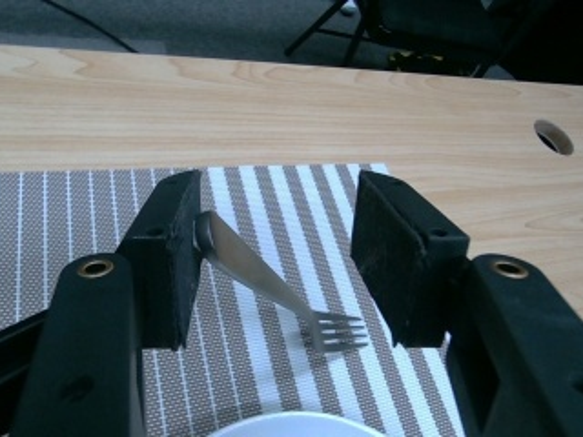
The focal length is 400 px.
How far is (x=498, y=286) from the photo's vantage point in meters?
0.071

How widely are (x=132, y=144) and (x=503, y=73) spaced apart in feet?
5.858

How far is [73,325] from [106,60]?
0.290 meters

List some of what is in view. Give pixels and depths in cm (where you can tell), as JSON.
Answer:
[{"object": "mat", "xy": [33, 226], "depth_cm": 21.2}, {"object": "fork", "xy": [270, 290]}]

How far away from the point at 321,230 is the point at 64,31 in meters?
1.317

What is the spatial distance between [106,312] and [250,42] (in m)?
1.543

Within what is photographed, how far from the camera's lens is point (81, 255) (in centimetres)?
21.3

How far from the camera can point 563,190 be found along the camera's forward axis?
1.353 feet

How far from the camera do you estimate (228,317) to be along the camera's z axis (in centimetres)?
22.6

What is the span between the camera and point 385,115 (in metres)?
0.373

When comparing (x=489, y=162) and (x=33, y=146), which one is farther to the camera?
(x=489, y=162)

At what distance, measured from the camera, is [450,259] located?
0.081 m

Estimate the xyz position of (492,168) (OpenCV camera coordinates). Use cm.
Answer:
(18.8, -4.7, 39.0)

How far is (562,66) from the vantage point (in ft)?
4.533

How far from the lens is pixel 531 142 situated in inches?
17.20

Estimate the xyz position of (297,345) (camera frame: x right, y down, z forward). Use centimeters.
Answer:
(0.3, 7.4, 23.3)

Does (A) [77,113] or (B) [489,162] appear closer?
(A) [77,113]

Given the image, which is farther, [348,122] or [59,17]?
[59,17]
